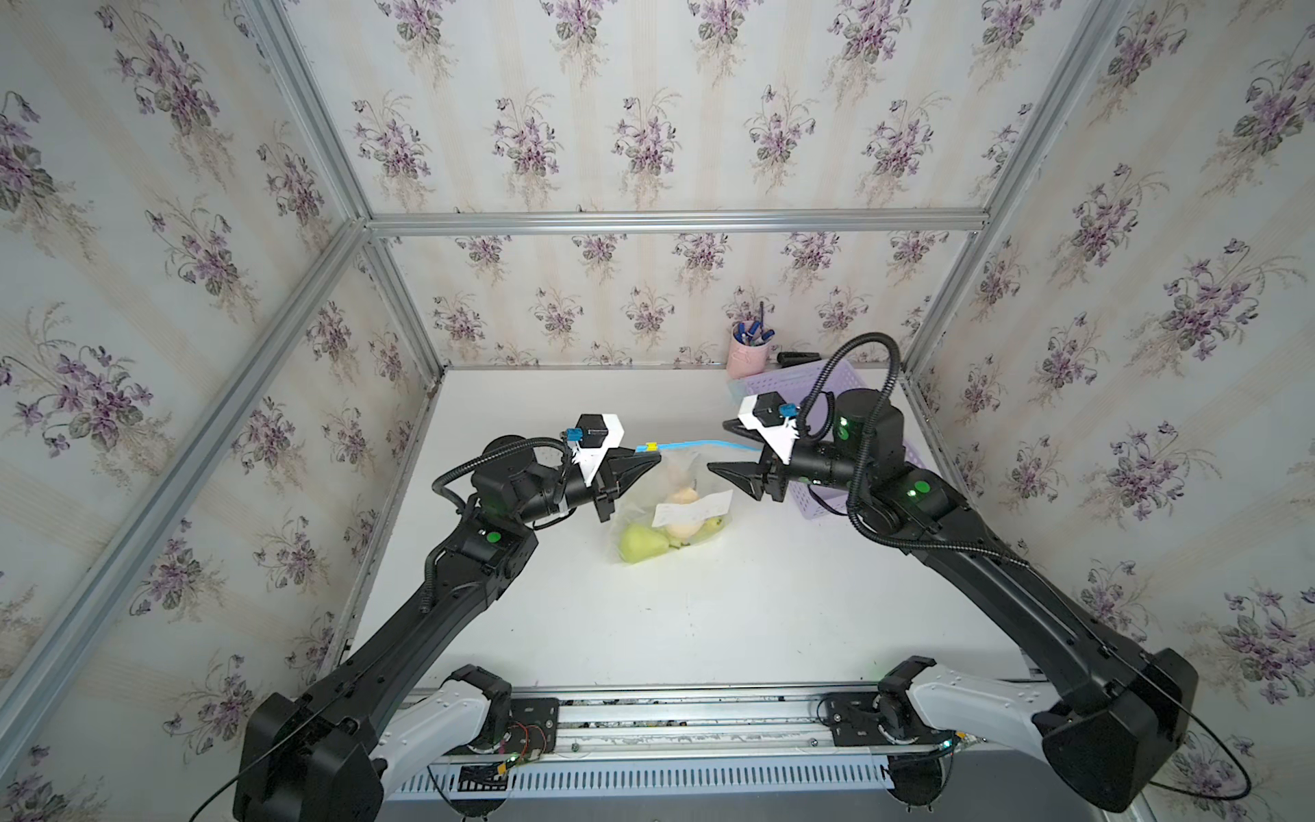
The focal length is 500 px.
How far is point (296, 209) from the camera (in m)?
0.801
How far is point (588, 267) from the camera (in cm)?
107.1
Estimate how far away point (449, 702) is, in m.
0.590
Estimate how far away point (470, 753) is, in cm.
71.9
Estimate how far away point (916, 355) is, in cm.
122.7
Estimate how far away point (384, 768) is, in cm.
44.6
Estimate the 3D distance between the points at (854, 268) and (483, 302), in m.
0.819
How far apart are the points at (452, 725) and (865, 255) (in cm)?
108.1
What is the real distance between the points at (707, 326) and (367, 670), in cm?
94.1
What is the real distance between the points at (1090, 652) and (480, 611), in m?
0.561
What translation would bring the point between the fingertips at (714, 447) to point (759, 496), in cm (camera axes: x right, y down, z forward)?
5.1, 5.8, -5.3
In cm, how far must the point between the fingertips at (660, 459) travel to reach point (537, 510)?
16.9
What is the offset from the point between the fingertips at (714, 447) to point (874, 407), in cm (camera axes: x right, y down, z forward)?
15.7, -5.2, -13.9
